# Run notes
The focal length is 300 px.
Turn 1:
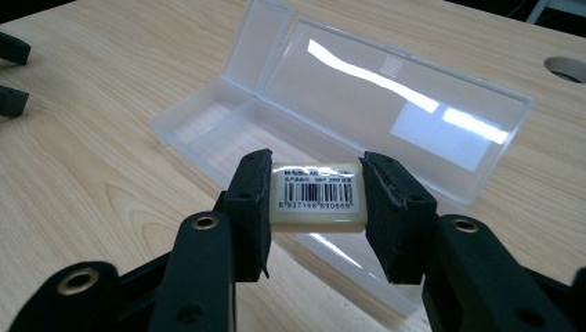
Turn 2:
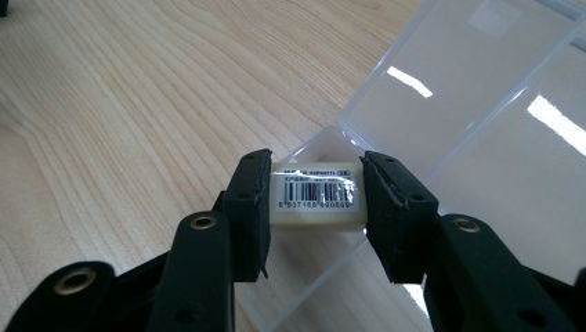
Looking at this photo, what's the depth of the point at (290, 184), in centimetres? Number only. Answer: 9.6
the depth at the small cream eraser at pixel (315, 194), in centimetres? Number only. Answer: 9.5
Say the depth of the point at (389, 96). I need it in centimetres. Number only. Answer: 11.8
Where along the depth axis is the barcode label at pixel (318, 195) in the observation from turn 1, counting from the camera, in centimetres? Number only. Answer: 9.6
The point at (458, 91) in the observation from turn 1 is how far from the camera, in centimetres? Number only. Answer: 18.6
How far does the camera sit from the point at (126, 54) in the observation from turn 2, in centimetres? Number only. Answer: 17.2
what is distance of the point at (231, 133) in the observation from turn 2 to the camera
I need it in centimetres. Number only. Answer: 14.8
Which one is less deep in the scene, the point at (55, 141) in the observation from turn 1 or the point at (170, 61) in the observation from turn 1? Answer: point at (55, 141) in the observation from turn 1
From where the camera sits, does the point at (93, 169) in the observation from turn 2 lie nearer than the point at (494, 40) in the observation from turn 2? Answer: No
